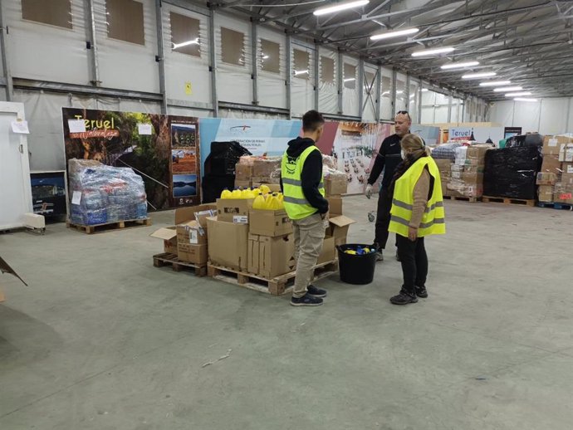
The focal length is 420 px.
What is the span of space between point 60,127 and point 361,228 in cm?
611

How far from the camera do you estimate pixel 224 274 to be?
180 inches

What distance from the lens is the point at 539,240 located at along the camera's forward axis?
6520mm

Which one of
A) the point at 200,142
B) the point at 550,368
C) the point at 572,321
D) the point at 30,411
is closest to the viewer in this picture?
the point at 30,411

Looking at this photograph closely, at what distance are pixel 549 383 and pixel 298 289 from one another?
1.94 metres

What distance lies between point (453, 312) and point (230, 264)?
2.18 metres

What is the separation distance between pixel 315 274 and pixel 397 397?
2.33m

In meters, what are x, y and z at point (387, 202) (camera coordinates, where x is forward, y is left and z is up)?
(4.97, -1.20, 0.14)

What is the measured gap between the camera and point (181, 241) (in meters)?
4.73

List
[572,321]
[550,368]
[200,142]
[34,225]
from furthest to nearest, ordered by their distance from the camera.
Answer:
[200,142], [34,225], [572,321], [550,368]

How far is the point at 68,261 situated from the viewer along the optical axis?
16.9ft

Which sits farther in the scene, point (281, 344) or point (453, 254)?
point (453, 254)

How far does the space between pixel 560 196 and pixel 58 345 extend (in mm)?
10838

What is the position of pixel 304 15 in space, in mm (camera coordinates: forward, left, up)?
(12227, -522, 5843)

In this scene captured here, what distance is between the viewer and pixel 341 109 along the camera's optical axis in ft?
50.5

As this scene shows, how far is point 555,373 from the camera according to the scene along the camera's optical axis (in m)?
2.60

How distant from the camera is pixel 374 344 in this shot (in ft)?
9.78

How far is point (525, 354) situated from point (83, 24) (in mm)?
9146

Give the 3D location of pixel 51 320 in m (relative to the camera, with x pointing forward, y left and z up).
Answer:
(3.40, 1.91, -0.85)

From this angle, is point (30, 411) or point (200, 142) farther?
point (200, 142)

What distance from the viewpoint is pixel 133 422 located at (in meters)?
2.12

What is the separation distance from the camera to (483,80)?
2238 centimetres

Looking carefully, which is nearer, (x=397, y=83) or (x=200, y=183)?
(x=200, y=183)
